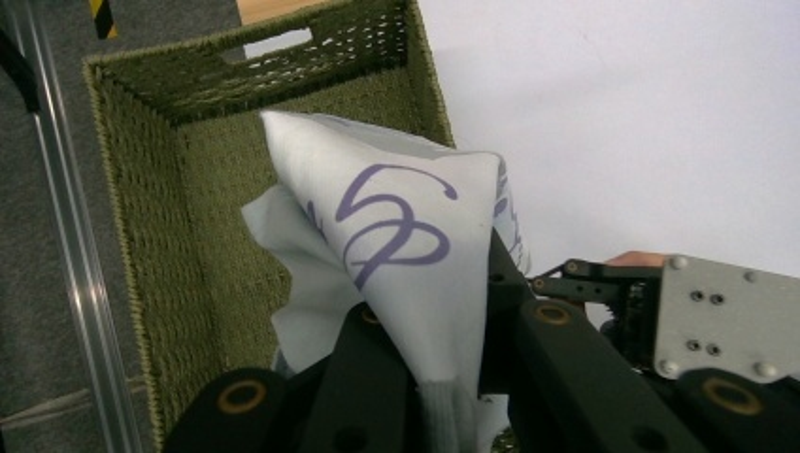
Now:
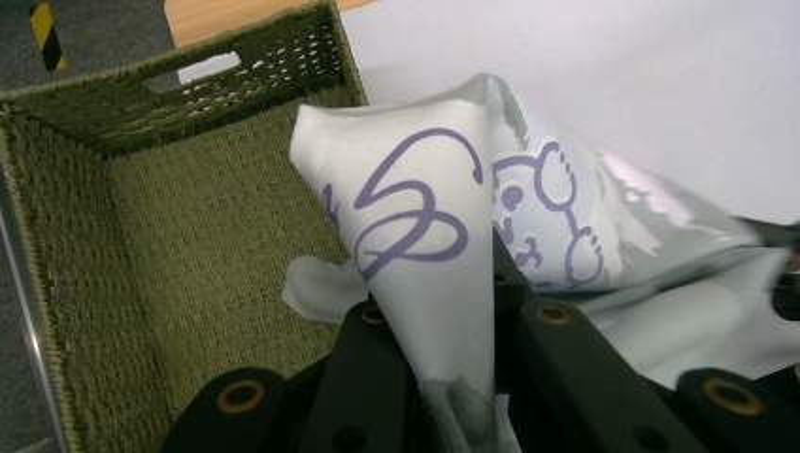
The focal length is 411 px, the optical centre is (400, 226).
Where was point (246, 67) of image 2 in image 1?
[316, 43]
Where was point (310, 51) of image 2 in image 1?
[378, 32]
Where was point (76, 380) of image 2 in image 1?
[152, 329]
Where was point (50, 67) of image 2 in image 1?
[101, 35]
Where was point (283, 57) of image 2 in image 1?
[352, 36]
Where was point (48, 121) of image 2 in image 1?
[130, 86]
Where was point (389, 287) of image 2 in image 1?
moved
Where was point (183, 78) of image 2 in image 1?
[255, 51]
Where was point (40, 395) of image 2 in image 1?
[80, 348]
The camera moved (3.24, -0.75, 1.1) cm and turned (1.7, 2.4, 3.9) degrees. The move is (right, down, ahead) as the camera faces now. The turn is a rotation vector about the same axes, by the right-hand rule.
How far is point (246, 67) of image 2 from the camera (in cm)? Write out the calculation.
In image 1: (316, 43)
Lens distortion: small
With the camera's turn undone = (316, 43) rotated by (-1.7, -2.4, -3.9) degrees = (287, 62)
Disparity in x = 287 - 246 = 41 px
Pixels from centre = 287 - 400 = -113 px
Depth = (focal length * move right - pixels from centre * move ahead) / disparity = (411 * 3.24 - (-113) * 1.1) / 41 = (1331.64 - (-124.3)) / 41 = 1455.94 / 41 = 35.5 cm
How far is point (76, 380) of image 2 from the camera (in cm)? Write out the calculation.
In image 1: (152, 329)
Lens distortion: small
With the camera's turn undone = (152, 329) rotated by (-1.7, -2.4, -3.9) degrees = (134, 363)
Disparity in x = 134 - 76 = 58 px
Pixels from centre = 134 - 400 = -266 px
Depth = (focal length * move right - pixels from centre * move ahead) / disparity = (411 * 3.24 - (-266) * 1.1) / 58 = (1331.64 - (-292.6)) / 58 = 1624.24 / 58 = 28.0 cm
